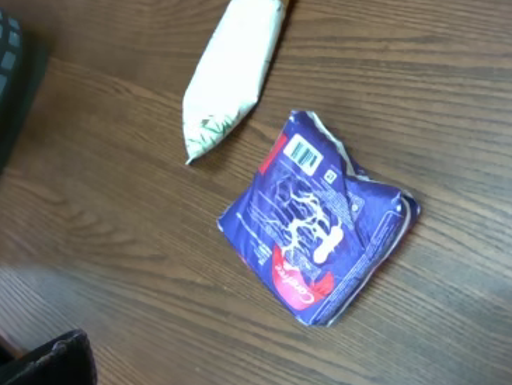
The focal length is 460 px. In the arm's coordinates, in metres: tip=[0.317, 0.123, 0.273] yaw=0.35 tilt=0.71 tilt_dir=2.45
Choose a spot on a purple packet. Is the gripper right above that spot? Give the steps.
Purple packet: pixel (319, 221)
Going straight down, the gripper lands at: (458, 293)
Error right in the image ≈ -0.091 m
Error up in the image ≈ 0.054 m
Image right, in the arm's axes = (cos(yaw), sin(yaw)) = (cos(0.35), sin(0.35)) = (0.939, 0.343)
Image up, in the arm's axes = (-sin(yaw), cos(yaw)) = (-0.343, 0.939)
Move = error right · image right + error up · image up = -0.091 · (0.939, 0.343) + 0.054 · (-0.343, 0.939) = (-0.104, 0.019) m
New position = tip + move = (0.317, 0.123) + (-0.104, 0.019) = (0.213, 0.142) m
Distance to move = √((-0.104)² + 0.019²) = 0.106 m
Lined up (within 0.02 m)? 0.106 ≥ 0.02, so no
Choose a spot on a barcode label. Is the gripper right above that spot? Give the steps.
Barcode label: pixel (300, 151)
Going straight down, the gripper lands at: (458, 293)
Error right in the image ≈ -0.108 m
Error up in the image ≈ 0.110 m
Image right, in the arm's axes = (cos(yaw), sin(yaw)) = (cos(0.35), sin(0.35)) = (0.939, 0.343)
Image up, in the arm's axes = (-sin(yaw), cos(yaw)) = (-0.343, 0.939)
Move = error right · image right + error up · image up = -0.108 · (0.939, 0.343) + 0.110 · (-0.343, 0.939) = (-0.139, 0.066) m
New position = tip + move = (0.317, 0.123) + (-0.139, 0.066) = (0.178, 0.189) m
Distance to move = √((-0.139)² + 0.066²) = 0.154 m
Lined up (within 0.02 m)? 0.154 ≥ 0.02, so no
